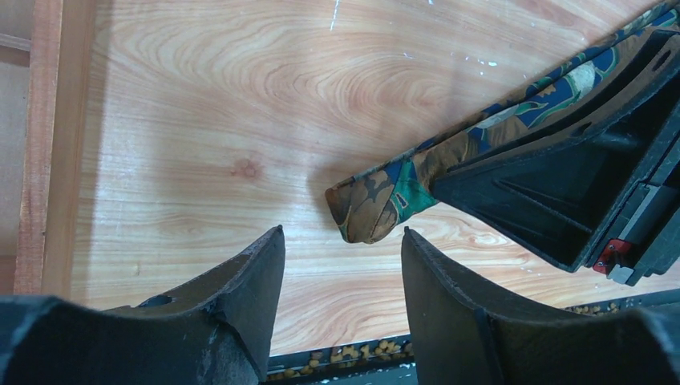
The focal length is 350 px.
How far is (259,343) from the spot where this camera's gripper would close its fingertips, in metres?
0.058

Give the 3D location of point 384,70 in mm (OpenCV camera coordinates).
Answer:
(24, -79, 220)

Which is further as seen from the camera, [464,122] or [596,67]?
[596,67]

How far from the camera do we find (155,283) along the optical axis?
7.07 inches

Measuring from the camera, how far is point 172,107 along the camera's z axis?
0.559 feet

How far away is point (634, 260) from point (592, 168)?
1.67 inches

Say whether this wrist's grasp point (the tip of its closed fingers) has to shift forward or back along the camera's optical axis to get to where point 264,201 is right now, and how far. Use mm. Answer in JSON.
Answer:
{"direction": "forward", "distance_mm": 49}

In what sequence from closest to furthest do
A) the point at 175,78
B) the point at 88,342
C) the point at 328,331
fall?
the point at 88,342 < the point at 175,78 < the point at 328,331

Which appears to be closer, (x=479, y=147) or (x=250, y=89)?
(x=250, y=89)

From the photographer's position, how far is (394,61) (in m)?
0.223

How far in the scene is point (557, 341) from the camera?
1.80 inches

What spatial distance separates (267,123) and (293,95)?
22 mm

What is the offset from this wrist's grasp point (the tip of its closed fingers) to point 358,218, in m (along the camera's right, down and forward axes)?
(0.008, -0.005, 0.045)

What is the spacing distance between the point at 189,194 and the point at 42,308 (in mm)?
156

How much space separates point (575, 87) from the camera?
0.947 feet

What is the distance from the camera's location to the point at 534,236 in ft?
0.573

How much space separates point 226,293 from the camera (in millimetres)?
80

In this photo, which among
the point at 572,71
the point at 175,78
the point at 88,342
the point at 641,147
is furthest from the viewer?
the point at 572,71

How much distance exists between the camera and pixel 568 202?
16.2 cm

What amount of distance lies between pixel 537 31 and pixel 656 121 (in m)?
0.190

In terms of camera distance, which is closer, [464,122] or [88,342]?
[88,342]

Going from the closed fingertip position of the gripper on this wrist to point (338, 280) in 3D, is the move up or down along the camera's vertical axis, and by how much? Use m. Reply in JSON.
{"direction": "down", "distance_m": 0.039}

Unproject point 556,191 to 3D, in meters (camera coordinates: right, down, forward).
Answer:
(0.100, -0.002, 0.163)

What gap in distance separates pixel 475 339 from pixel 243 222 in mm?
153

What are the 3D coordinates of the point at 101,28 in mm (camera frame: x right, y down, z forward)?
(-109, -75, 153)

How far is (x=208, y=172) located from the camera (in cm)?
18.3

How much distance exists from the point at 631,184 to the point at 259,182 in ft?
0.567
